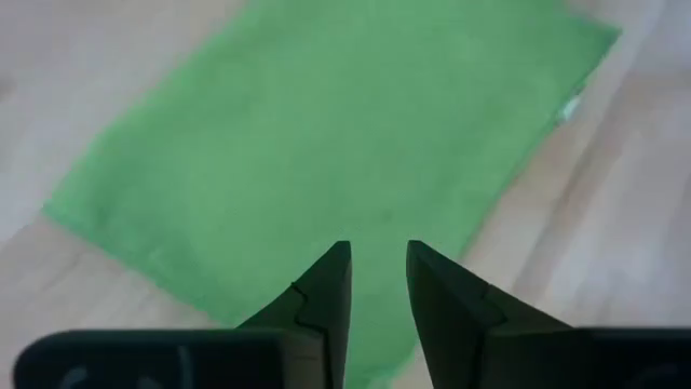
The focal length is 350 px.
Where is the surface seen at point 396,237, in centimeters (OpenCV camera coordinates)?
(3.0, 2.4, 21.4)

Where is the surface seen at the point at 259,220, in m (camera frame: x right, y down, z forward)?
(-0.049, 0.013, 0.193)

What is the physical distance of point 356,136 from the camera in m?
0.216

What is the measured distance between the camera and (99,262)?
6.68 inches

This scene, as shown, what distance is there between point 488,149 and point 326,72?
12.2 cm

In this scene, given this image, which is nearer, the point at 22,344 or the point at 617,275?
the point at 22,344

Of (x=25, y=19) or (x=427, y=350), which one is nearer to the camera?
(x=427, y=350)

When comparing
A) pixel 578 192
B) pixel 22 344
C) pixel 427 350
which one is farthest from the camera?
pixel 578 192

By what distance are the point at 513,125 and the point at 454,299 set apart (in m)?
0.218

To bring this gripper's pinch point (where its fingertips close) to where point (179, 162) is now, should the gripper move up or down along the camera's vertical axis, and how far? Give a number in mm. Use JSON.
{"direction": "up", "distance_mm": 38}

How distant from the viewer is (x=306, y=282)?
0.249 feet

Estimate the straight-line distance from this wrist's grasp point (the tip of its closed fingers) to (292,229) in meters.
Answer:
0.098

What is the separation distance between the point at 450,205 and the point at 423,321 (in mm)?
149

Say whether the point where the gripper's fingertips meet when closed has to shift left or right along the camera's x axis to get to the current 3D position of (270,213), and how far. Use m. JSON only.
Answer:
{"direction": "left", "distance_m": 0.054}

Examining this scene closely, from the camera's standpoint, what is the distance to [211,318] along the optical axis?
181 mm

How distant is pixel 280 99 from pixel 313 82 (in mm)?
24

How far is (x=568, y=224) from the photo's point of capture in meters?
0.253

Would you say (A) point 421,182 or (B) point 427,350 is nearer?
(B) point 427,350

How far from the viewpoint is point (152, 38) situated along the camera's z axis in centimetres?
19.0

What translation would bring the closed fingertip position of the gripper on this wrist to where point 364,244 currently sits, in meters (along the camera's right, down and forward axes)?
(-0.001, 0.009, 0.099)

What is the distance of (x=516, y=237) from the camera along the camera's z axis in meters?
0.239

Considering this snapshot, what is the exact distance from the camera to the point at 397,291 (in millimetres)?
210

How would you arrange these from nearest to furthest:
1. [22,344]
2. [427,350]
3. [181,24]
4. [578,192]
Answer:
1. [427,350]
2. [22,344]
3. [181,24]
4. [578,192]

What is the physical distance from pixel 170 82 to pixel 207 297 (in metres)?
0.118

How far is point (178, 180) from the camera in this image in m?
0.184

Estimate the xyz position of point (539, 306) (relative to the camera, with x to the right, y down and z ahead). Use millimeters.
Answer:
(131, 75, 237)

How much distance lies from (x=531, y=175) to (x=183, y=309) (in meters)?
0.239
